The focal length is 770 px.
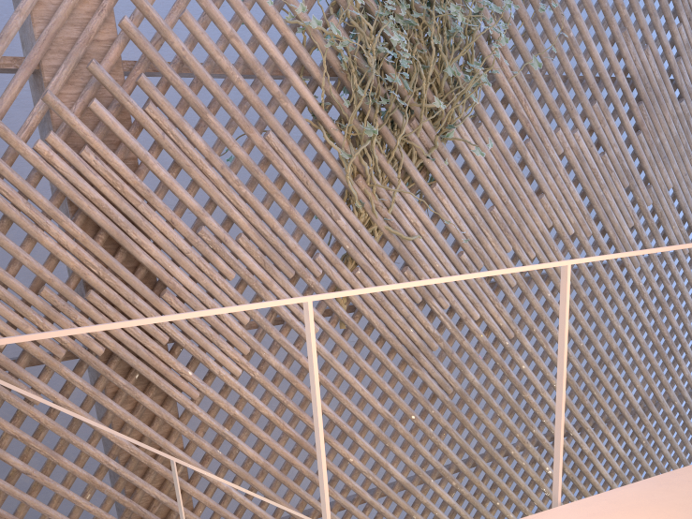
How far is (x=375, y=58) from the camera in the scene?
3.06m

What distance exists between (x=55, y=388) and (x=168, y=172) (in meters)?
1.71

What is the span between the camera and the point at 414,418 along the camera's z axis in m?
3.26

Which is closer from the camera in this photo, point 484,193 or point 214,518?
point 214,518

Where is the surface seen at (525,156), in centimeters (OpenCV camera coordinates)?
(74, -38, 364)

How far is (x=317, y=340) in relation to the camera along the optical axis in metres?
2.97

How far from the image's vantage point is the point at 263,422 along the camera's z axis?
4.43 m

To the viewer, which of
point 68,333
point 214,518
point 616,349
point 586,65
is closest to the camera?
point 68,333

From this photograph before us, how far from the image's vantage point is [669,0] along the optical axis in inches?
168

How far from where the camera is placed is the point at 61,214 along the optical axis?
242 cm

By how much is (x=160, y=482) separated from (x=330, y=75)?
1539 mm

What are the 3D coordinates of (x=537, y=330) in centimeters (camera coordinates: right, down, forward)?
(88, 31, 371)

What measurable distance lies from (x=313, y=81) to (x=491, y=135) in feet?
2.75

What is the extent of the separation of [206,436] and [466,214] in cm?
184

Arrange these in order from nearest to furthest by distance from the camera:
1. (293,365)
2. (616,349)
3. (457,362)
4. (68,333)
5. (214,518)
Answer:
1. (68,333)
2. (214,518)
3. (457,362)
4. (616,349)
5. (293,365)

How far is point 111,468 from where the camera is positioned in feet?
8.02

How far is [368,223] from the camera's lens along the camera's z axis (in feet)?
10.4

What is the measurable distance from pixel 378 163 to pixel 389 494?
1.25 m

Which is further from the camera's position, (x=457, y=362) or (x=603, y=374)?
(x=603, y=374)

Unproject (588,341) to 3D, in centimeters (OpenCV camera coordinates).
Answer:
(122, 40, 407)

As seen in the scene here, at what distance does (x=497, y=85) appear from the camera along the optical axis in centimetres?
360

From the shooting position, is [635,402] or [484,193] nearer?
[484,193]

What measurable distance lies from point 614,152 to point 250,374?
2.13 meters
